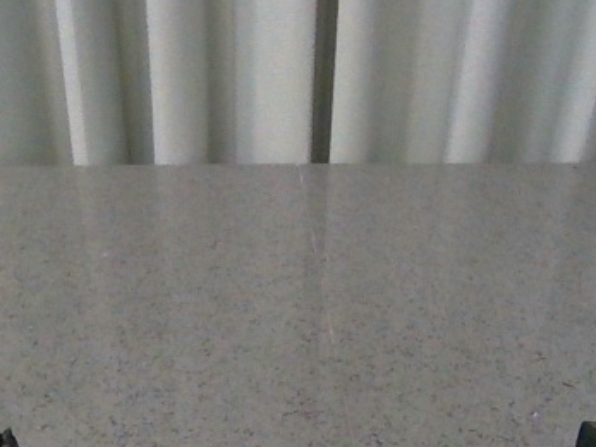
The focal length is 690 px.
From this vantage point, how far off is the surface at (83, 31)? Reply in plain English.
From where the picture was taken, the surface at (83, 31) is about 647 mm away.
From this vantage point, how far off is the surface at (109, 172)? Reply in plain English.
From where the picture was taken, the surface at (109, 172) is about 666 mm away.
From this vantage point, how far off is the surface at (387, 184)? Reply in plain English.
From where the picture was taken, the surface at (387, 184) is about 660 mm away.
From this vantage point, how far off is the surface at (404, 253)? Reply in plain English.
From where the picture was taken, the surface at (404, 253) is about 533 mm away.
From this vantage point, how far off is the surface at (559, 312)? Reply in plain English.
From where the picture was taken, the surface at (559, 312) is about 463 mm away.
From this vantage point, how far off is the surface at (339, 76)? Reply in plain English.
From where the picture was taken, the surface at (339, 76) is about 698 mm away.
